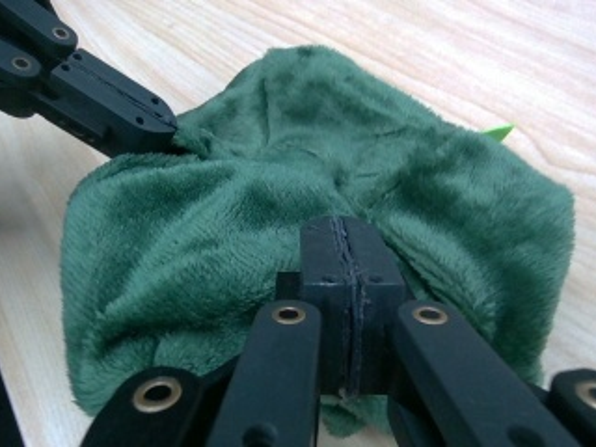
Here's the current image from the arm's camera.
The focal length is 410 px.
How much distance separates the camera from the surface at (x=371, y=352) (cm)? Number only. 7.8
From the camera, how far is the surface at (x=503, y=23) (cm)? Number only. 25.3
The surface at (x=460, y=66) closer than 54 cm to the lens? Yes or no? Yes
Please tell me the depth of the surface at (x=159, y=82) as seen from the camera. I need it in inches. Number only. 11.2
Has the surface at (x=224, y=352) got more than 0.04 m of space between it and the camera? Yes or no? Yes
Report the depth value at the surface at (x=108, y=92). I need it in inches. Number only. 5.2
